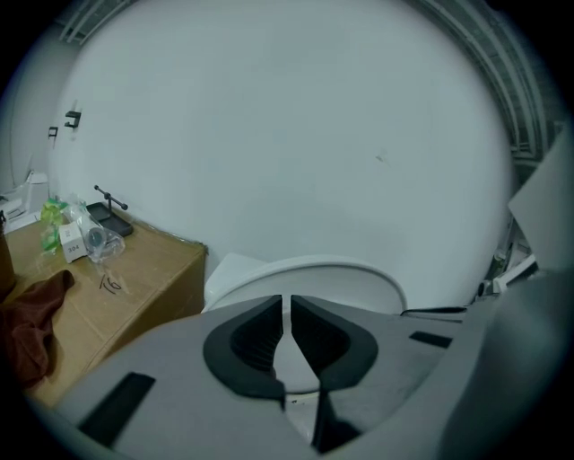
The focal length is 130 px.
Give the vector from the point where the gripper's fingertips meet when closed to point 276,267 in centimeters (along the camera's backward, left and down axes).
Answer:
(-3.3, 1.8, -1.3)

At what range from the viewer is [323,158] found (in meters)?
0.31

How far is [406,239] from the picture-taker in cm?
38.3

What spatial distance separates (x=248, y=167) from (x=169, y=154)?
242mm

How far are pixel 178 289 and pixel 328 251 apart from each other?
392 millimetres

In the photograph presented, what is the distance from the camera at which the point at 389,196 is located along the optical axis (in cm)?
33.8

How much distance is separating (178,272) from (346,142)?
0.50m

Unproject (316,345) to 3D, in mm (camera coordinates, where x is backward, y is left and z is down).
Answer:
(-70, -19, 74)

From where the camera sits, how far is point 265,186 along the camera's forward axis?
32.1 centimetres

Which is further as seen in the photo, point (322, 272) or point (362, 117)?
point (362, 117)

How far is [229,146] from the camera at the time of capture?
0.946 ft

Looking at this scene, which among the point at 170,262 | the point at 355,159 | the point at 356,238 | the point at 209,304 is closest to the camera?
the point at 209,304

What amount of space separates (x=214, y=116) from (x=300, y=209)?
333 millimetres

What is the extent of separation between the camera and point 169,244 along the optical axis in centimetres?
30.1

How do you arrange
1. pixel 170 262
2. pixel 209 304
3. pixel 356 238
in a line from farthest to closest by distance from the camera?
pixel 356 238, pixel 170 262, pixel 209 304

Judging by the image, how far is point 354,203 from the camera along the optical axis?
1.118 ft

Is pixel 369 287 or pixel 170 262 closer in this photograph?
pixel 369 287

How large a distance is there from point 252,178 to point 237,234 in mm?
154

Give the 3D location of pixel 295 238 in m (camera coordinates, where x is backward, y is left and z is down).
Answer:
(-0.361, -0.025, 0.024)

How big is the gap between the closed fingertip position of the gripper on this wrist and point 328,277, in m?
0.06

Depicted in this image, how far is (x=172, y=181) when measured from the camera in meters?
0.30

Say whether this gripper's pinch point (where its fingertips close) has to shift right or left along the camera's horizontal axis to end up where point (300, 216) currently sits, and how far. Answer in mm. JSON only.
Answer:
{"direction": "right", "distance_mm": 28}

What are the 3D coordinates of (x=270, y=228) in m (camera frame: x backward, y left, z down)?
(-0.352, 0.041, -0.003)

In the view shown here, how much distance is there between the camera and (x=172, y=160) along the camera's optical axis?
0.29 meters

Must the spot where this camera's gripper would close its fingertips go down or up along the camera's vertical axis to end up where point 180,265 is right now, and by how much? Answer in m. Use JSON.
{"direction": "down", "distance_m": 0.029}

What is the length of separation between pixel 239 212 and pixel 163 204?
0.25 meters

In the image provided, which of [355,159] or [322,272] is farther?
[355,159]
